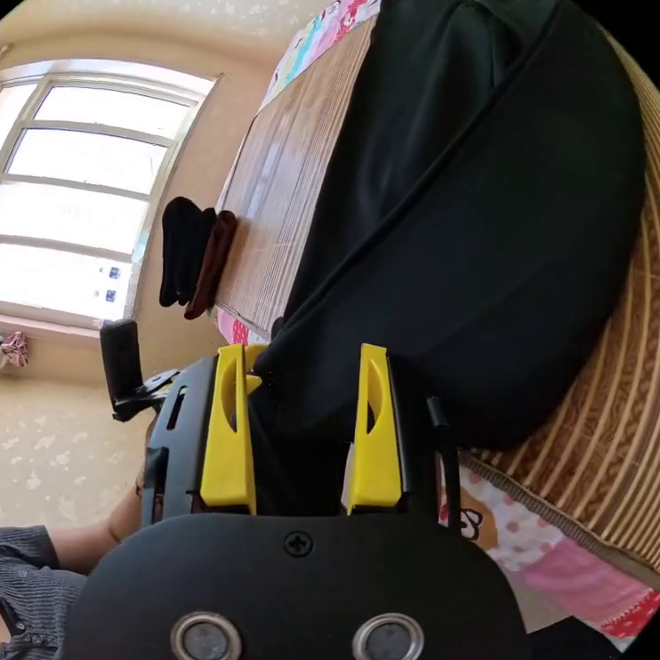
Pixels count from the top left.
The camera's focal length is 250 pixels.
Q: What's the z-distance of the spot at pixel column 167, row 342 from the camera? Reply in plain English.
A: Its depth is about 119.4 cm.
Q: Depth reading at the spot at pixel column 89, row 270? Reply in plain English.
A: It's about 92.5 cm away.
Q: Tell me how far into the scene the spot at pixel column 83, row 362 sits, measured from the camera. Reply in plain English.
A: It's 90.7 cm away.
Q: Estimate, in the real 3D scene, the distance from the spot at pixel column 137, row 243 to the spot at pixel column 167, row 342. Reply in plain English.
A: Just about 58.7 cm.
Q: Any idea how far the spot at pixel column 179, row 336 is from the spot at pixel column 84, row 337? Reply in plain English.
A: roughly 54.2 cm
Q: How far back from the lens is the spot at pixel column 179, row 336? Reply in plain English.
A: That's 122.6 cm.
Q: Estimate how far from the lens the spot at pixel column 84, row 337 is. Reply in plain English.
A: Close to 89.6 cm.
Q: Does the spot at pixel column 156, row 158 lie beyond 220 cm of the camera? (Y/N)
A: N
